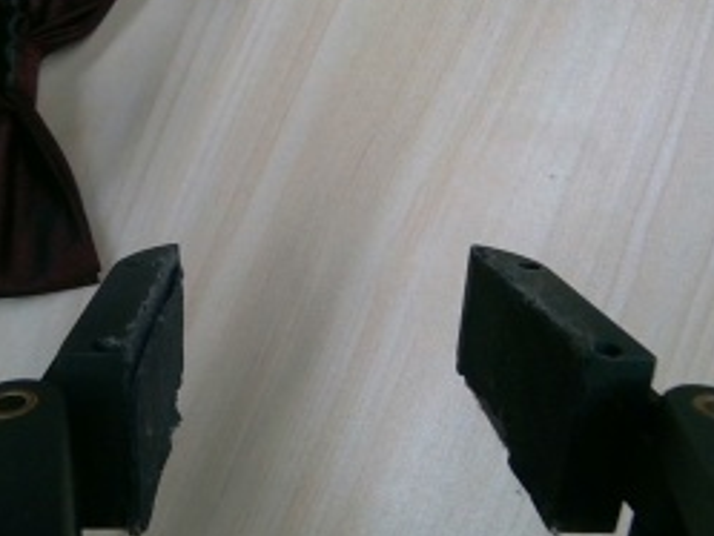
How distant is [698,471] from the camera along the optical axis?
0.064 meters

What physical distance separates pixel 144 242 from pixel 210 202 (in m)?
0.022

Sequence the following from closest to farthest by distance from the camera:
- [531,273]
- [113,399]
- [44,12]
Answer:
[113,399], [531,273], [44,12]

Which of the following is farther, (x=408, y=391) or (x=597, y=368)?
(x=408, y=391)

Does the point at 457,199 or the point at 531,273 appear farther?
the point at 457,199

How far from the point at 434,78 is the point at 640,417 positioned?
0.435 ft

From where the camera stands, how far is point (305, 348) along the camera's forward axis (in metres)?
0.174

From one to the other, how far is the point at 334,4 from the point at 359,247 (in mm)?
73

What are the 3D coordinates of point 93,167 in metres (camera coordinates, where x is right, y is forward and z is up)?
(-0.075, 0.169, 0.029)

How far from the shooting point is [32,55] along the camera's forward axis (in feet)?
0.511

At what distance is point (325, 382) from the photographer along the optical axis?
0.174 metres

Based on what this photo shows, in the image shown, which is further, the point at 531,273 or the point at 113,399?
the point at 531,273

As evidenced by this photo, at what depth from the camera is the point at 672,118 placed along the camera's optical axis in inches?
7.75

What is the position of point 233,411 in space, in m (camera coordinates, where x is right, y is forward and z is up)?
(-0.034, 0.170, -0.040)

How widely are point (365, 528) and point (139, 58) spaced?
148 mm

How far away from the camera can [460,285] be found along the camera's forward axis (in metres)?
0.183

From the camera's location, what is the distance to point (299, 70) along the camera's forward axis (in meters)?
0.181

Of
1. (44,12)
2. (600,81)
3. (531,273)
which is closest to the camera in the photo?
(531,273)

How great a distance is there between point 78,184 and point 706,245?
0.597 feet

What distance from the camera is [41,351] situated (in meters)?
0.162

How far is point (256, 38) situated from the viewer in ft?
0.588

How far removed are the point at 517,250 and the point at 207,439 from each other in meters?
0.102

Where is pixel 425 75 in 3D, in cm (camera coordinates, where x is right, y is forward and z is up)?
(2.0, 18.6, 5.7)
